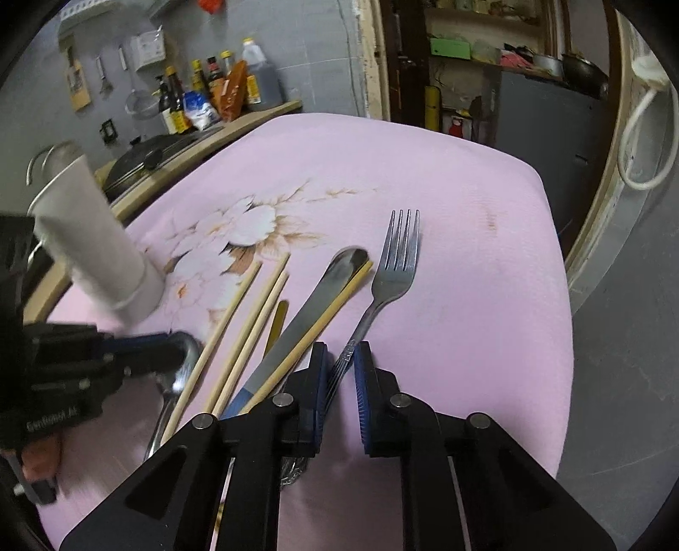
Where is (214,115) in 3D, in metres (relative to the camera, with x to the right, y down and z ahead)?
(-0.394, -0.541, 0.643)

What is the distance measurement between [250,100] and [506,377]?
0.846 m

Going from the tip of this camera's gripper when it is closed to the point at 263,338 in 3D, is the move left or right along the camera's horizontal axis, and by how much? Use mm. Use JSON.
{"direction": "left", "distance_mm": 43}

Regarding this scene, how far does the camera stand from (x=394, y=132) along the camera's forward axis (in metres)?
0.312

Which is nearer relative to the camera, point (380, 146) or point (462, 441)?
point (462, 441)

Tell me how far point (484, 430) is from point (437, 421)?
0.016 meters

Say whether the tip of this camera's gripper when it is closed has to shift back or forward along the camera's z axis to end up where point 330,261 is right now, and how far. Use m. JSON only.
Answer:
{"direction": "forward", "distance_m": 0.047}

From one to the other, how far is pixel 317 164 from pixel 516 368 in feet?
0.875

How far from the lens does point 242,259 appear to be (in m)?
0.191

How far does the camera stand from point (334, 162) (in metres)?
0.268

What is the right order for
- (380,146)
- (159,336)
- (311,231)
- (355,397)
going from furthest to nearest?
1. (380,146)
2. (311,231)
3. (159,336)
4. (355,397)

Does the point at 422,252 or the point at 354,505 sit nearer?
the point at 354,505

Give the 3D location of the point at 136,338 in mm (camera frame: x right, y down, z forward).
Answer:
(-127, 35, 127)

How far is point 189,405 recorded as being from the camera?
0.121 meters

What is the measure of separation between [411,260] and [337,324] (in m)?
0.064

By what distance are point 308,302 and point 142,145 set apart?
0.691 m

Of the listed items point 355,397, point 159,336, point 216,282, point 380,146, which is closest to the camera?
point 355,397

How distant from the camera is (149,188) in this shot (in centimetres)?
37.5

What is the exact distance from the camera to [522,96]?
554 millimetres

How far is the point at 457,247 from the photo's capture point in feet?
0.535

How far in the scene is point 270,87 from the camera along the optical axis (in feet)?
1.902

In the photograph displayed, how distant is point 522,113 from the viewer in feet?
1.981

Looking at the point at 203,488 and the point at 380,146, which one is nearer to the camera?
the point at 203,488

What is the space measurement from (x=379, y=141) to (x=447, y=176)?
0.113 meters

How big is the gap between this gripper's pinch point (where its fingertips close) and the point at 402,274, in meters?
0.064

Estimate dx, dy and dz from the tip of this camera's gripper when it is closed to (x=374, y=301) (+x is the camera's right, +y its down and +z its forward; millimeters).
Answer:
(20, -26, 18)

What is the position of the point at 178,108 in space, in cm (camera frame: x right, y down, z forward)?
(-50.6, -55.7, 57.6)
